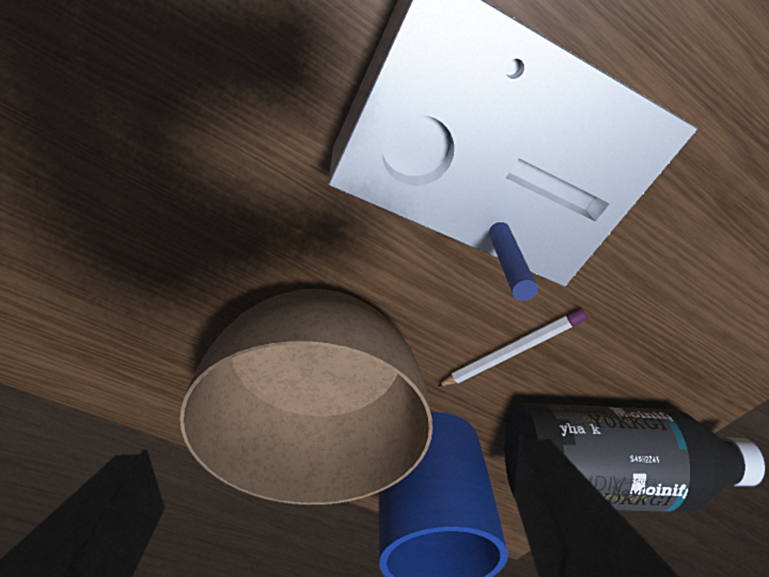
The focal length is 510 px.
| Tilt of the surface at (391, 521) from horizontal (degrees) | 89 deg |
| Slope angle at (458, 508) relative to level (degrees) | 90 deg |
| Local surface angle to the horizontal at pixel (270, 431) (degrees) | 71 deg |
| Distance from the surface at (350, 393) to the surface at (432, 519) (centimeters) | 8.7 cm |
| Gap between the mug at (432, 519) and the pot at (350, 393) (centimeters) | 1.8 cm |
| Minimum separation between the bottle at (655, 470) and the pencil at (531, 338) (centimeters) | 3.5 cm |
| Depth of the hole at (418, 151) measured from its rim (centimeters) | 1.0 cm |
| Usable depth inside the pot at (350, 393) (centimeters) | 5.4 cm |
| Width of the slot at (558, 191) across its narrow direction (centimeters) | 0.9 cm |
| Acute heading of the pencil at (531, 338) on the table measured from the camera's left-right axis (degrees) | 35 deg |
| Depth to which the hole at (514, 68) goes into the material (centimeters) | 0.7 cm |
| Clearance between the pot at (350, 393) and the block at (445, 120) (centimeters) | 5.9 cm |
